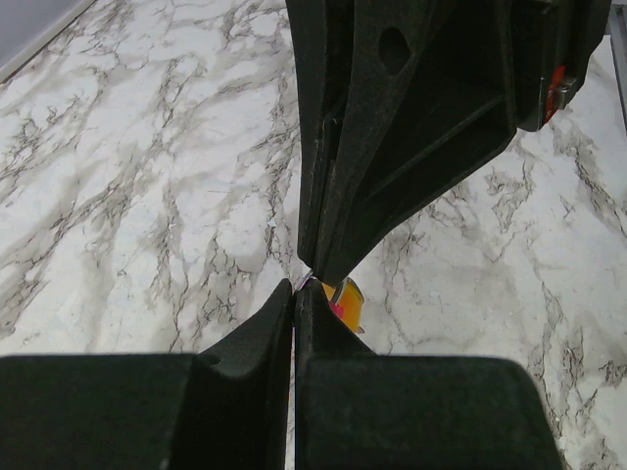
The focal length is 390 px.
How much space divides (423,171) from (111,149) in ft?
1.237

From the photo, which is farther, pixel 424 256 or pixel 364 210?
pixel 424 256

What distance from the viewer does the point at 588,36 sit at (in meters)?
0.096

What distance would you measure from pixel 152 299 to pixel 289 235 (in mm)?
123

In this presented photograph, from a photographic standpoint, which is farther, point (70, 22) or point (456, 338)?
point (70, 22)

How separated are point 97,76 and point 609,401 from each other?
601mm

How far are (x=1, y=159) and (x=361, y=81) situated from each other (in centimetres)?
46.3

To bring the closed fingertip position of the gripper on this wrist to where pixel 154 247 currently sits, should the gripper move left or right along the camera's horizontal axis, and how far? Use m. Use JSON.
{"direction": "left", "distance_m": 0.134}

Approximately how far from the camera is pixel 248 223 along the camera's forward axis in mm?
343

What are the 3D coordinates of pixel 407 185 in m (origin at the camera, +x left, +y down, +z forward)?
(-0.030, -0.018, 0.129)

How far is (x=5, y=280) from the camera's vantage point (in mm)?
321

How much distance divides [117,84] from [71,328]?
12.11 inches

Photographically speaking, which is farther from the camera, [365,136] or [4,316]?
[4,316]

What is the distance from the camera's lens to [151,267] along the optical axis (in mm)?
322

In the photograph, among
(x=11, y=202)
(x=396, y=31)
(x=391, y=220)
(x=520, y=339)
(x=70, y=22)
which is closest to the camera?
(x=396, y=31)

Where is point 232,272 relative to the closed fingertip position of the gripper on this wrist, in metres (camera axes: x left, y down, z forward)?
(0.062, 0.008, 0.168)

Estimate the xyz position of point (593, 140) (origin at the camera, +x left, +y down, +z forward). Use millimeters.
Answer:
(-278, -101, 383)

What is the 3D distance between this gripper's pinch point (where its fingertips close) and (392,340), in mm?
158

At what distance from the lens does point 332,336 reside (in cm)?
8.8

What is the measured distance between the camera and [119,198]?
0.364 m

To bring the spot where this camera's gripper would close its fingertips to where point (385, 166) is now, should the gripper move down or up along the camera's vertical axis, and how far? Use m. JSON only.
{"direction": "up", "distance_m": 0.040}

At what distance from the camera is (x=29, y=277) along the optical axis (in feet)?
1.057

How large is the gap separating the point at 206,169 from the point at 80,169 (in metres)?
0.130

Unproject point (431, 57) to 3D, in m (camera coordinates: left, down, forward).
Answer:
(-0.030, -0.048, 0.100)

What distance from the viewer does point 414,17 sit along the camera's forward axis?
7.2cm

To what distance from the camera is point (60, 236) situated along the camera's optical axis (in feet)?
1.126

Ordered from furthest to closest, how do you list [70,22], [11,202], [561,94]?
[70,22]
[11,202]
[561,94]
